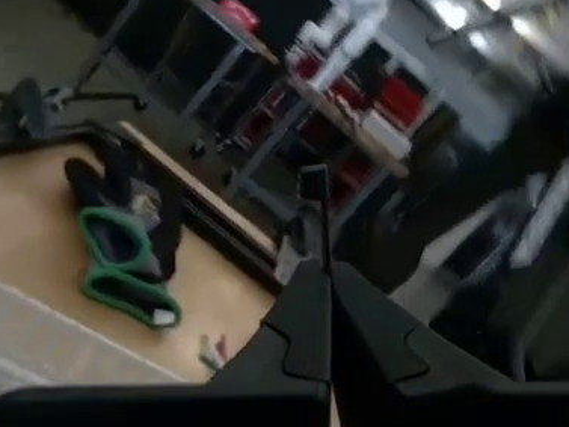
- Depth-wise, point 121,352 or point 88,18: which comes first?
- point 121,352
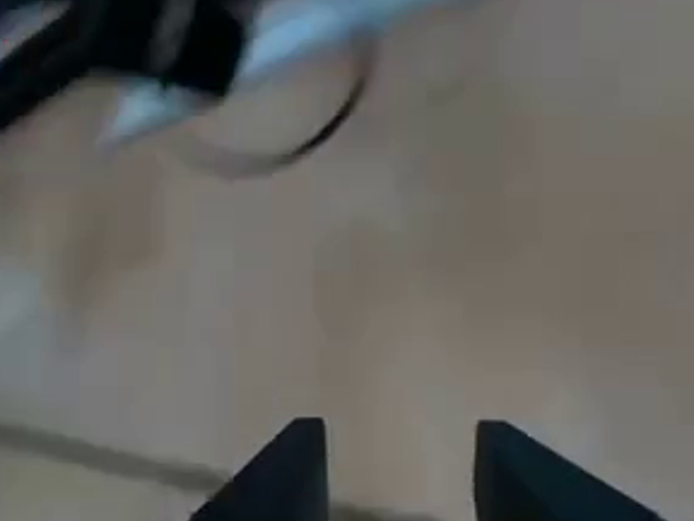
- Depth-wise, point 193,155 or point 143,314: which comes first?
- point 143,314
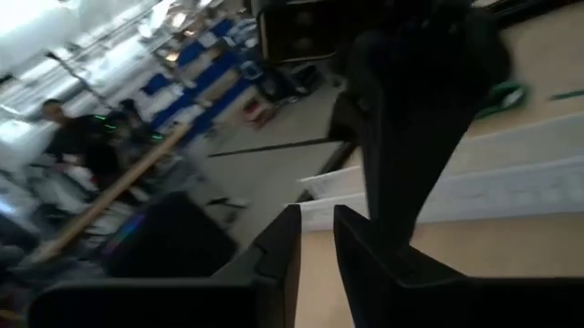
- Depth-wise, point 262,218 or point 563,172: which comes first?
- point 563,172
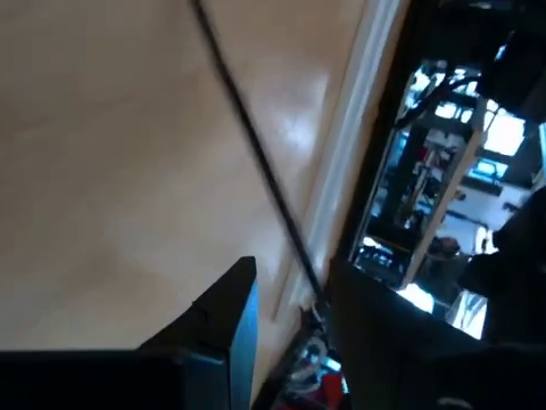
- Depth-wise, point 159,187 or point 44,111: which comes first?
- point 44,111
